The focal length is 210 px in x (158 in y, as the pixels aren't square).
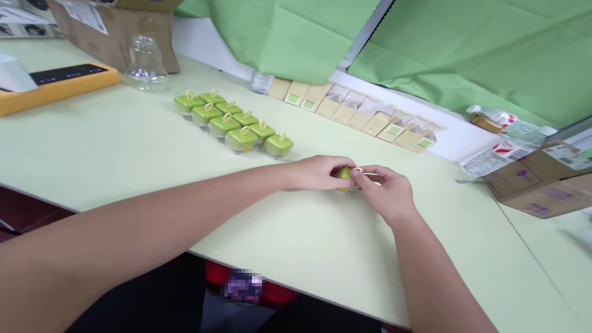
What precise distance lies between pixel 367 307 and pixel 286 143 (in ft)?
1.043

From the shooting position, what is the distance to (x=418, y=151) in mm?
646

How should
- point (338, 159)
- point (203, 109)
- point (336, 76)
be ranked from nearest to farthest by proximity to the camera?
1. point (338, 159)
2. point (203, 109)
3. point (336, 76)

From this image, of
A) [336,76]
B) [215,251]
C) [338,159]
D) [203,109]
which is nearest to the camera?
[215,251]

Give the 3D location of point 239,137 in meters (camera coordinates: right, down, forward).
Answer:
(-0.095, -0.065, 0.353)

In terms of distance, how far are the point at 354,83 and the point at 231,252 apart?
0.599m

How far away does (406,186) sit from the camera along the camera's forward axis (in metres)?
0.309

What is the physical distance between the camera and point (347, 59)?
0.598m

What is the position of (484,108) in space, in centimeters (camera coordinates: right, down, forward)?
(58.9, -24.3, 64.8)

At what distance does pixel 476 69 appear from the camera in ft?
1.892

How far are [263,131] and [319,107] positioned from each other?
298 millimetres

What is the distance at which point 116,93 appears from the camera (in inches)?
15.58

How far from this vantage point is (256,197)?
25.4 centimetres

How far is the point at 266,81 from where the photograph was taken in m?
0.577

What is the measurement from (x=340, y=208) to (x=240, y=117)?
287 mm

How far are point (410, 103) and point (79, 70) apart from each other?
751mm

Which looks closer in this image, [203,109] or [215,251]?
[215,251]

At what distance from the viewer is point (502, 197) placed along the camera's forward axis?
57.2cm

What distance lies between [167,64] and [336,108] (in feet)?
1.440

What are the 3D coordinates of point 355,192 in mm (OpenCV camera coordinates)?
(109, 64, 388)

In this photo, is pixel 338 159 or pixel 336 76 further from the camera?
pixel 336 76

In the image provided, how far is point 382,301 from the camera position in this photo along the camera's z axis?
0.254 metres

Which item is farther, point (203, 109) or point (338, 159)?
point (203, 109)
